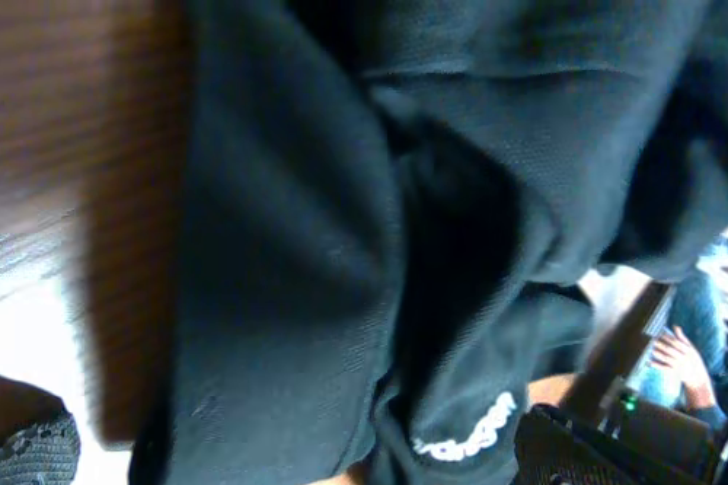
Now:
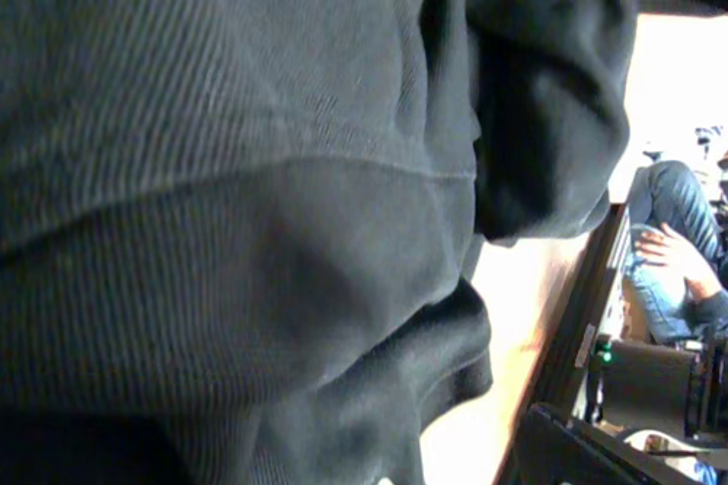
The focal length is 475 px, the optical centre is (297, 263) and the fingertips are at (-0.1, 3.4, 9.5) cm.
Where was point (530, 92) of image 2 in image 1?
[685, 154]
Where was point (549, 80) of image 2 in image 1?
[705, 148]
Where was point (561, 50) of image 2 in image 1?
out of view
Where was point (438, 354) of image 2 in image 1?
[558, 323]
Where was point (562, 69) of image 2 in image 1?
[725, 140]
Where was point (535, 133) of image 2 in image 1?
[674, 184]
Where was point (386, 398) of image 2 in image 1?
[528, 335]
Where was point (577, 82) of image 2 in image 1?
out of view
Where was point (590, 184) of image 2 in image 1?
[703, 237]
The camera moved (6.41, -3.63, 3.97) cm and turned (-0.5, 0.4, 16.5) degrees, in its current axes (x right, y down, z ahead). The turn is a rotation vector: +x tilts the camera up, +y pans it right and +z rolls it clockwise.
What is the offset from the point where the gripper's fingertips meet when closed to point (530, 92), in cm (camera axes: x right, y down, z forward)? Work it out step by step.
In image 1: (685, 154)
Lens distortion: small
With the camera's turn undone = (685, 154) rotated by (0.5, -0.4, -16.5) degrees = (633, 45)
Parallax in x = 633 - 530 = 103 px
Pixels from centre = 633 - 297 = 336 px
Depth = (focal length * move right - pixels from centre * move ahead) / parallax = (475 * 6.41 - 336 * 3.97) / 103 = (3044.75 - 1333.92) / 103 = 1710.83 / 103 = 16.6 cm
Right of the camera = (x - centre x) * depth / focal length = (530 - 297) * 16.6 / 475 = 8.1 cm
Down from the camera = (y - centre y) * depth / focal length = (92 - 263) * 16.6 / 475 = -6.0 cm
From the fingertips = (right, down, depth) - fingertips = (8.1, -6.0, 16.6) - (-0.1, 3.4, 9.5) = (8.2, -9.4, 7.1) cm
Is that point where the fingertips would close? no
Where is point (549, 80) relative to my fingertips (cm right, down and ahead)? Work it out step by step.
In image 1: (705, 148)
Lens distortion: small
With the camera's turn undone = (705, 148) rotated by (0.5, -0.4, -16.5) degrees = (651, 34)
Parallax in x = 651 - 549 = 102 px
Pixels from centre = 651 - 297 = 354 px
Depth = (focal length * move right - pixels from centre * move ahead) / parallax = (475 * 6.41 - 354 * 3.97) / 102 = (3044.75 - 1405.38) / 102 = 1639.37 / 102 = 16.1 cm
Right of the camera = (x - centre x) * depth / focal length = (549 - 297) * 16.1 / 475 = 8.5 cm
Down from the camera = (y - centre y) * depth / focal length = (80 - 263) * 16.1 / 475 = -6.2 cm
From the fingertips = (right, down, depth) - fingertips = (8.5, -6.2, 16.1) - (-0.1, 3.4, 9.5) = (8.6, -9.6, 6.6) cm
Is that point where the fingertips would close? no
